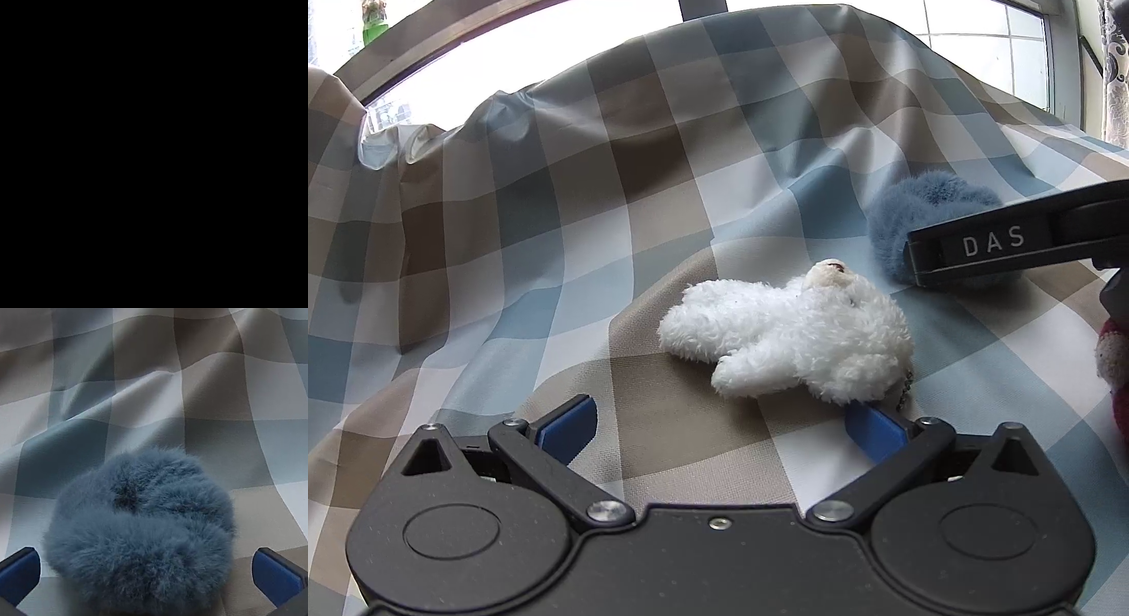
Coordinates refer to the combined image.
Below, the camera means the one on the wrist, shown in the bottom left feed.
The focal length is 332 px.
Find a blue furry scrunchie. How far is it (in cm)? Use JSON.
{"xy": [143, 534], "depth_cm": 12.9}
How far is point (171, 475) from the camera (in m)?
0.14
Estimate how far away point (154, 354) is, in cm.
28.8
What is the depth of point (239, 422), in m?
0.26
